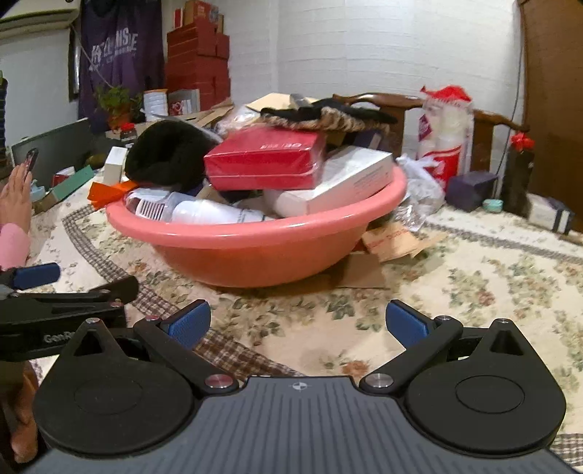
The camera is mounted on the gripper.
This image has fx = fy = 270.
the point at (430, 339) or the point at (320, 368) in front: the point at (430, 339)
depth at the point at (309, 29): 1.199 m
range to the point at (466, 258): 0.314 m
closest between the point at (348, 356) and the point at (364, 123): the point at (348, 356)
